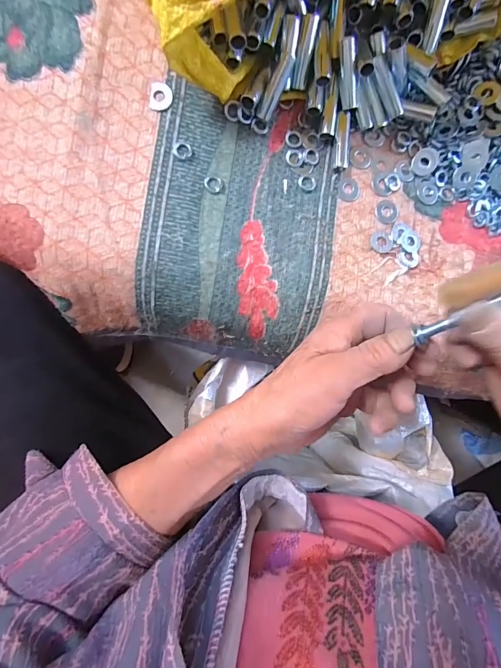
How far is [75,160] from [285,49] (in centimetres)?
16.5

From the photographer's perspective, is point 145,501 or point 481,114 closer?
point 145,501

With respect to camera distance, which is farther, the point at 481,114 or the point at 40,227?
the point at 481,114

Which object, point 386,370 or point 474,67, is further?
point 474,67

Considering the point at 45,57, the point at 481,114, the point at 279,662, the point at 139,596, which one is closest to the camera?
the point at 279,662

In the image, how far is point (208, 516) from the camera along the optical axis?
0.788 feet

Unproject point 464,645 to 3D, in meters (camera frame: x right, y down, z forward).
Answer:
(0.109, 0.159, 0.183)

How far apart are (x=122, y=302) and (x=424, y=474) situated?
1.142 ft

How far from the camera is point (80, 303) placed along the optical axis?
0.901ft

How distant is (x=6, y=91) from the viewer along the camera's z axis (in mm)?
245

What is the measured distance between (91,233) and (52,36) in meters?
0.135

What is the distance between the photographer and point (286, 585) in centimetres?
22.0

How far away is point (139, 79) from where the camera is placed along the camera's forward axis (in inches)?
9.98

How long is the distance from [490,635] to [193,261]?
279 millimetres

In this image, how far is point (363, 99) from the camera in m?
0.269

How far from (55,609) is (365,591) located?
0.193 metres

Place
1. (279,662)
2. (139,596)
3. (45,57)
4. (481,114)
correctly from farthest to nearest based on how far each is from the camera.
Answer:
1. (481,114)
2. (45,57)
3. (139,596)
4. (279,662)

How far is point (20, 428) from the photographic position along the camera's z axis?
9.81 inches

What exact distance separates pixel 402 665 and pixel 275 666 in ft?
0.228

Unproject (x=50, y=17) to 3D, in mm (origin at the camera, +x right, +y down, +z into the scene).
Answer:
(-135, -214, 243)

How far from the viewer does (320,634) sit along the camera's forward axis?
0.201 metres

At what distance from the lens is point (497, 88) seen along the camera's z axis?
277 mm

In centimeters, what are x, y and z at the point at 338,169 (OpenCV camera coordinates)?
(6.9, -12.9, 28.1)
